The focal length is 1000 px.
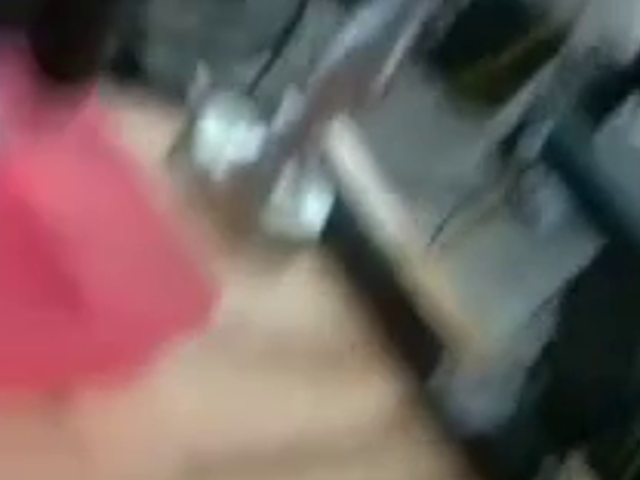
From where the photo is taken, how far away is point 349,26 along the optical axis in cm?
68.6

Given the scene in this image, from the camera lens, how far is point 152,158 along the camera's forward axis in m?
0.704

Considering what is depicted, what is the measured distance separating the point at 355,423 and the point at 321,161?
0.698 feet

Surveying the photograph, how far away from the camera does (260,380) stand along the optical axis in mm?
616

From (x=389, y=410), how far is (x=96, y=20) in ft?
1.527

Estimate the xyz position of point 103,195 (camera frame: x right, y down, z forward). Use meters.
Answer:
(-0.129, -0.025, 0.607)

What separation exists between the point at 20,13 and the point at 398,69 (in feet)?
1.441

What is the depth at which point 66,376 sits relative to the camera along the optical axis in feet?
1.598

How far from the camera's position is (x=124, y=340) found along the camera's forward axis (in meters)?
0.491

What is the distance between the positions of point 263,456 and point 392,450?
130 mm

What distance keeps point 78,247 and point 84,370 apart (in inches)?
4.23

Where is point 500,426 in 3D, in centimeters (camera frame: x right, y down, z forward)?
(13.3, 13.8, 72.6)

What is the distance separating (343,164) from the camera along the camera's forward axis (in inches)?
32.05

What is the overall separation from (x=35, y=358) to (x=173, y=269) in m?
0.110

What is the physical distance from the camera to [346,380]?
2.257ft

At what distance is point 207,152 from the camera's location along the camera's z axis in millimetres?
719

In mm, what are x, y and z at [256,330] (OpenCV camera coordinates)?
(-41, 60, 652)

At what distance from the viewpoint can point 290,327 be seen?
2.240ft
